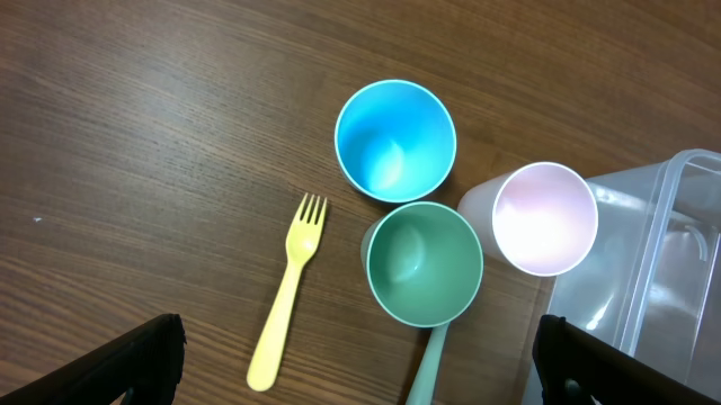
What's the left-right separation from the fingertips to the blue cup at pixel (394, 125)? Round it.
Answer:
Right 3 cm
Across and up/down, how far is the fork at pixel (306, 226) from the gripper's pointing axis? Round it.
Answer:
Left 4 cm / down 8 cm
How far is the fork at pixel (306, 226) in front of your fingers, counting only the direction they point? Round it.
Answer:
About 19 cm
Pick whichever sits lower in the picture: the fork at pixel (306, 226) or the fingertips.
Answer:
The fingertips
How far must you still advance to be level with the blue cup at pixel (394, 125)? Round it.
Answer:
About 21 cm
